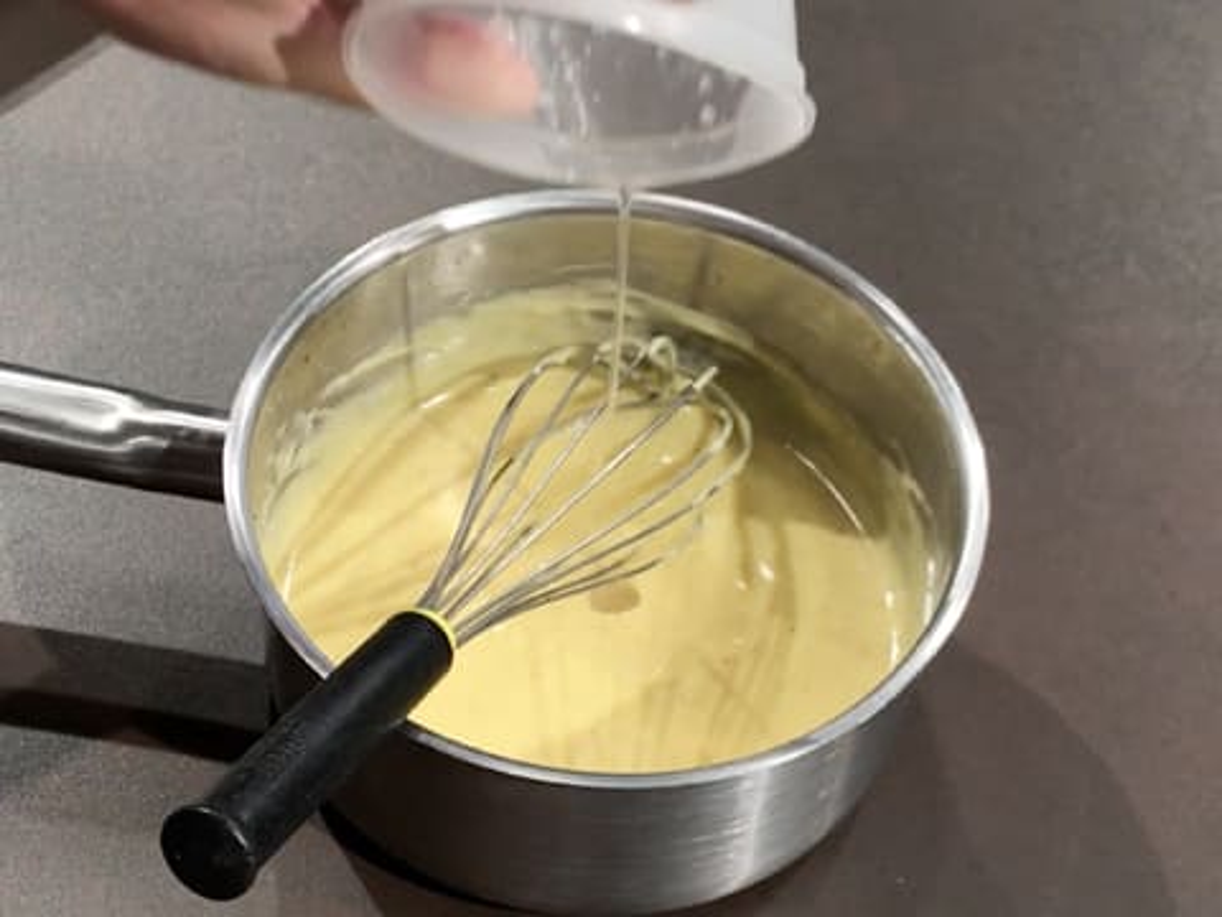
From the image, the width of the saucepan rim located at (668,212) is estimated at 19.6 cm.
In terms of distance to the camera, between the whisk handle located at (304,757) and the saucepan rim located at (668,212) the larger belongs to the saucepan rim.
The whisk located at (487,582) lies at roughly 66.1 cm from the camera.
